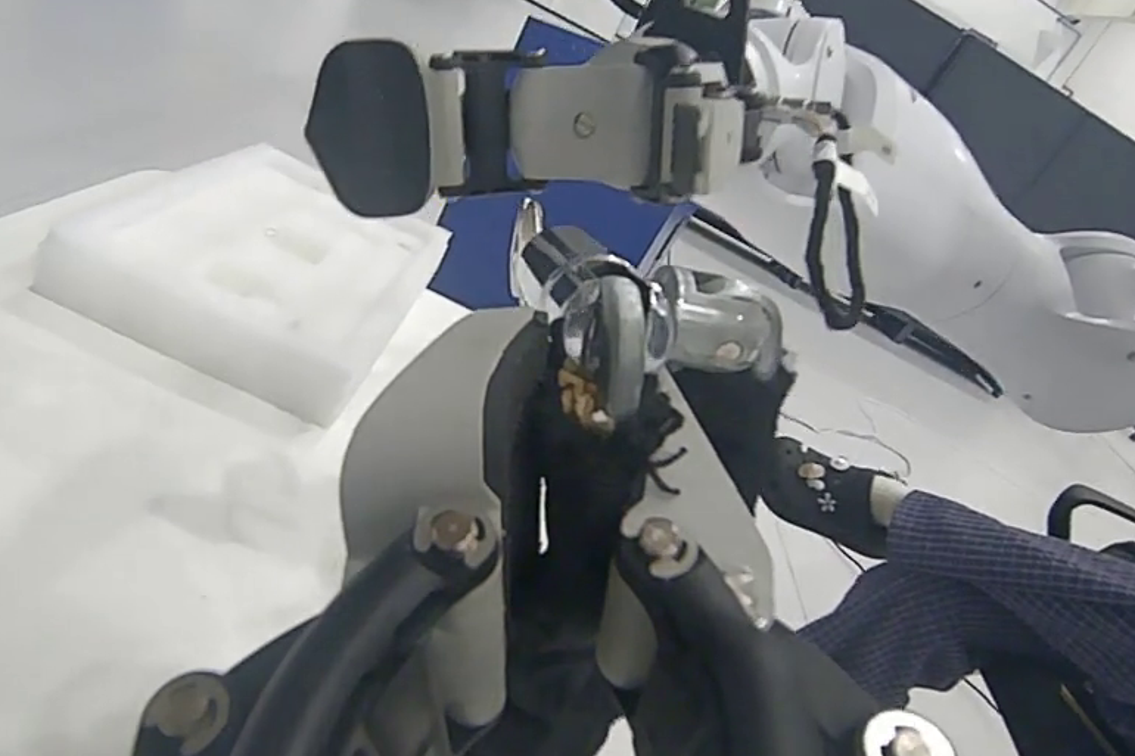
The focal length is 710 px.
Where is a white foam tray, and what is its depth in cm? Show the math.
Position in the image: (236, 264)
Opposite edges: (116, 202), (392, 335)
Size in the image = √((392 - 116)² + (335 - 202)²) = 306 px
Actual size ≈ 20.4 cm
Distance = focal length · actual size / size in the image = 710 · 20.4 / 306 = 47.3 cm
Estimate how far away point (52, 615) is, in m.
0.27
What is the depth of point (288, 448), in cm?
41.4
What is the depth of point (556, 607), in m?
0.11
